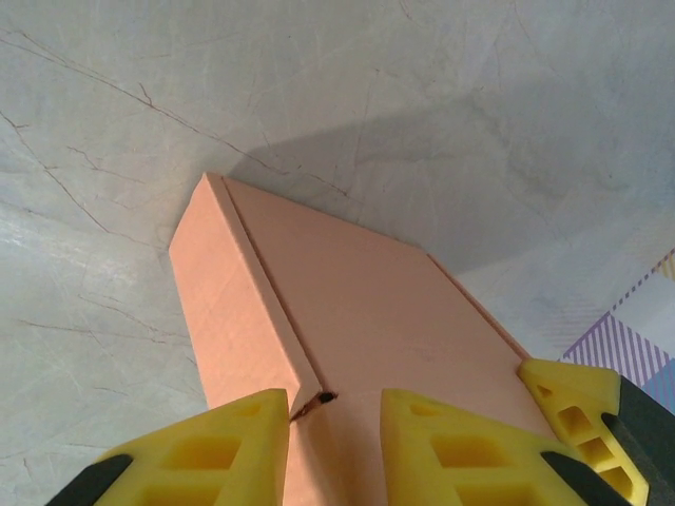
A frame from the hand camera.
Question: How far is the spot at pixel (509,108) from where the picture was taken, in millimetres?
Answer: 229 mm

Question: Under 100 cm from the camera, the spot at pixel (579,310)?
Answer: yes

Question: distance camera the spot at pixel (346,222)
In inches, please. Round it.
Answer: 8 in

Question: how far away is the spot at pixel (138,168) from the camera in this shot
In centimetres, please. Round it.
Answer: 15 cm

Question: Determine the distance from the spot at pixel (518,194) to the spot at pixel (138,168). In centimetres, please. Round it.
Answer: 24 cm

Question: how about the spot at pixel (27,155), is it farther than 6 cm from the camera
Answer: yes

